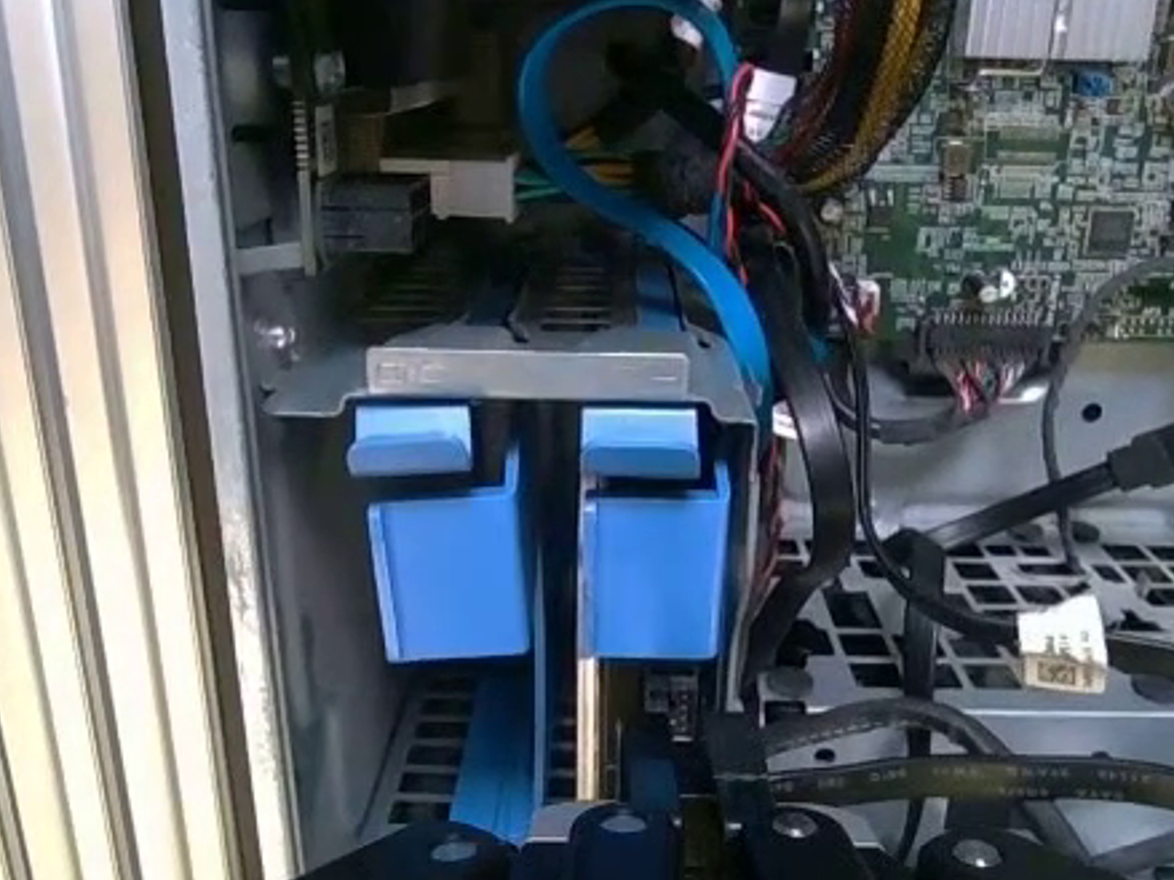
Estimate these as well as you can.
A gripper closing on the white tag seen at (1065, 656) needs an opening of about 13 millimeters.
The range from the camera to the white tag seen at (1065, 656) is 169 millimeters.
